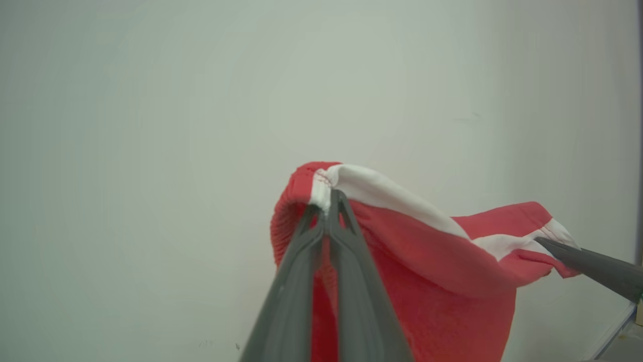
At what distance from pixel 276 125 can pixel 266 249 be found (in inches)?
7.52

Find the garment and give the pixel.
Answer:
[426, 261]

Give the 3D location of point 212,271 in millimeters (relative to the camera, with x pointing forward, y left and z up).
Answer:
(253, 112, -101)

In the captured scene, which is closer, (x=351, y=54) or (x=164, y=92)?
(x=164, y=92)

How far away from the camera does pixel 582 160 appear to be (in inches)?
24.12

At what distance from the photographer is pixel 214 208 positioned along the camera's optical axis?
0.256 meters

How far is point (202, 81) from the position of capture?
34.1cm

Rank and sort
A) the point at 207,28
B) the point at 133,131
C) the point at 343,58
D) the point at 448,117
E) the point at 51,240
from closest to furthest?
1. the point at 51,240
2. the point at 133,131
3. the point at 207,28
4. the point at 343,58
5. the point at 448,117

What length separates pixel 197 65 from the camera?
34.3cm

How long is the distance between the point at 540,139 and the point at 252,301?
73.0 cm

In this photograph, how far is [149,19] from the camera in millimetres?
323

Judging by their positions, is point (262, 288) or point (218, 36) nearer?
point (262, 288)

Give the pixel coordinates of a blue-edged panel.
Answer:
(615, 327)

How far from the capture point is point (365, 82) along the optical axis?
453 millimetres

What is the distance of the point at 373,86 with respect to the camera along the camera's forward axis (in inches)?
18.07

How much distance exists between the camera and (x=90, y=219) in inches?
8.47

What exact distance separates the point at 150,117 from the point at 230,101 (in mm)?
103

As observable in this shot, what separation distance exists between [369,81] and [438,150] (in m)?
0.204

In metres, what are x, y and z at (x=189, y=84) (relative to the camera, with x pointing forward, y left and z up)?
(0.333, 0.180, 0.125)
